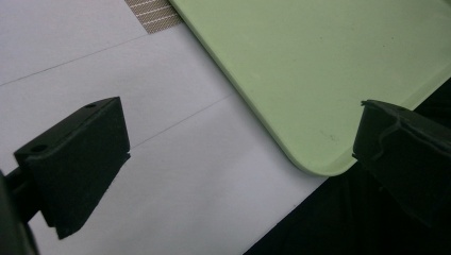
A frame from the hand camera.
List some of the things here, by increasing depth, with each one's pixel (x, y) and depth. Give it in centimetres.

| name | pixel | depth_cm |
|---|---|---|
| beige woven placemat | [154, 16] | 22.6 |
| green plastic tray | [306, 68] | 23.4 |

